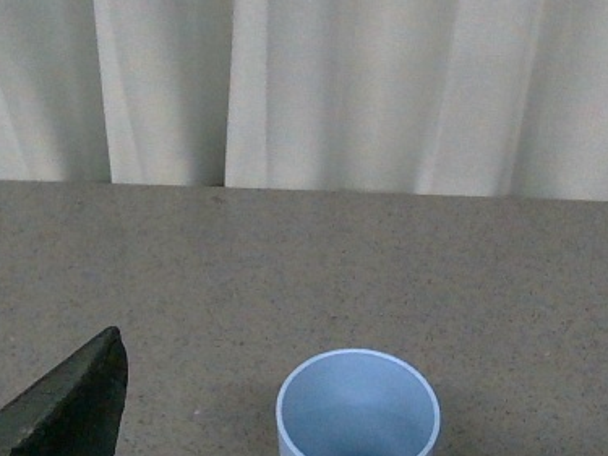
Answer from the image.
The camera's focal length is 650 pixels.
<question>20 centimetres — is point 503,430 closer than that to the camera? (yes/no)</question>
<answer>no</answer>
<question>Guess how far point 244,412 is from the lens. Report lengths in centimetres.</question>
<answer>around 43.9 centimetres</answer>
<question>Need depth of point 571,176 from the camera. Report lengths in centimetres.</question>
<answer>around 67.2 centimetres</answer>
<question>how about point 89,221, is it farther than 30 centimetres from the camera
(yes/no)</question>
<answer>yes</answer>
